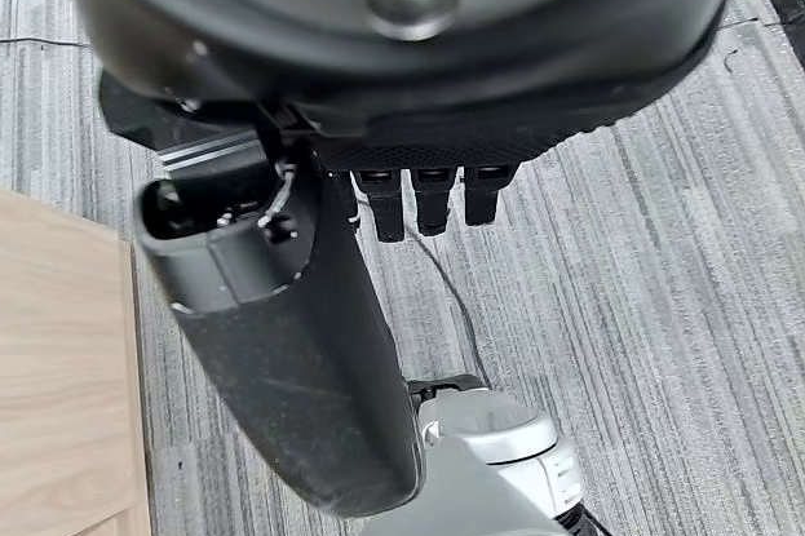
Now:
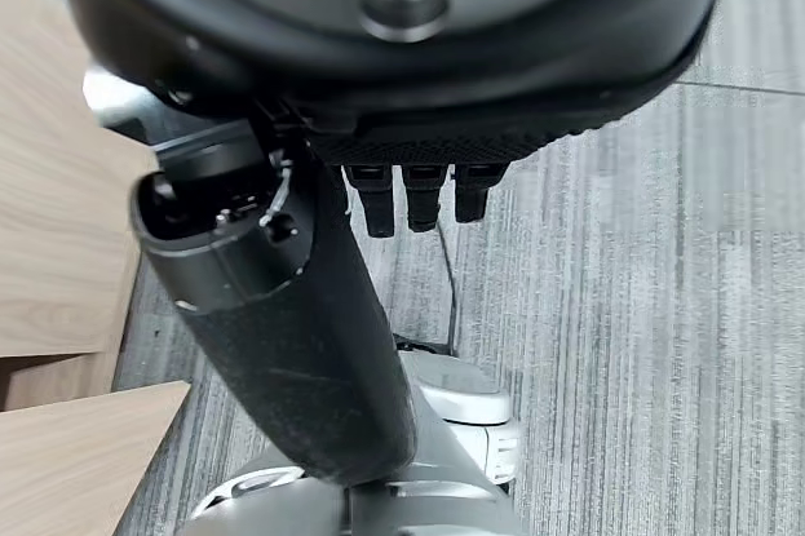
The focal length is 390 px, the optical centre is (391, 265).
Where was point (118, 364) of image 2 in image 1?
[151, 510]
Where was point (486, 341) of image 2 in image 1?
[501, 356]
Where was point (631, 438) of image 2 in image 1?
[668, 401]
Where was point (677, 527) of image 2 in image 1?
[743, 470]
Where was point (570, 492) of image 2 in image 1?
[633, 475]
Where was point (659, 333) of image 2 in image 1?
[656, 293]
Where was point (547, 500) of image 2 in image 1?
[614, 491]
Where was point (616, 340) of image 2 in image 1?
[620, 312]
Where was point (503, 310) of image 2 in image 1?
[506, 321]
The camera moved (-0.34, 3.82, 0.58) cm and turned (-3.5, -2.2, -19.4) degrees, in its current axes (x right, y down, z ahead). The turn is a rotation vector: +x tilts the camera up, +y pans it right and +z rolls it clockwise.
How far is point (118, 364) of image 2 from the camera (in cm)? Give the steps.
Same point in image 1: (151, 510)
Lens distortion: small
Without the rotation = (151, 510) rotated by (3.5, 2.2, 19.4) degrees = (118, 388)
Shift in y = 388 - 364 = 24 px
Pixels from centre = 388 - 265 = 123 px
Depth = (focal length * move down - pixels from centre * move ahead) / shift = (390 * 3.82 - 123 * 0.58) / 24 = (1489.8 - 71.34) / 24 = 1418.46 / 24 = 59.1 cm
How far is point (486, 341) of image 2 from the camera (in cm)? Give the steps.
Same point in image 1: (501, 356)
Lens distortion: small
Without the rotation = (501, 356) rotated by (3.5, 2.2, 19.4) degrees = (483, 366)
Shift in y = 366 - 341 = 25 px
Pixels from centre = 366 - 265 = 101 px
Depth = (focal length * move down - pixels from centre * move ahead) / shift = (390 * 3.82 - 101 * 0.58) / 25 = (1489.8 - 58.58) / 25 = 1431.22 / 25 = 57.2 cm
